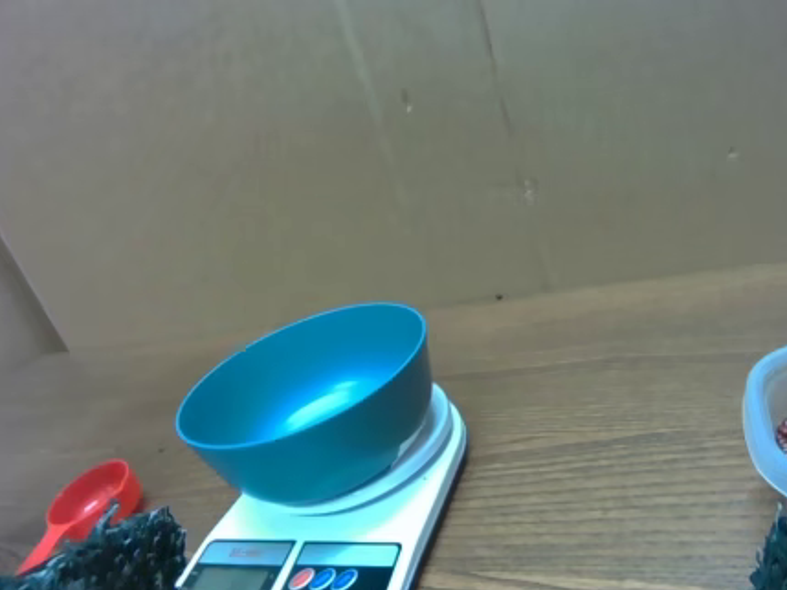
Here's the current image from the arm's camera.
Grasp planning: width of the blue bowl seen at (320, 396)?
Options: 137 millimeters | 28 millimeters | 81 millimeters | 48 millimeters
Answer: 137 millimeters
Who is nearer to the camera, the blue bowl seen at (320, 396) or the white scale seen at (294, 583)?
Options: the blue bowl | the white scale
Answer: the white scale
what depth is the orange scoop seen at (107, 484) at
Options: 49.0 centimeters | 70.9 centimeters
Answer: 49.0 centimeters
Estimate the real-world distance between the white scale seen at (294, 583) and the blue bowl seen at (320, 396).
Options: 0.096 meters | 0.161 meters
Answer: 0.161 meters
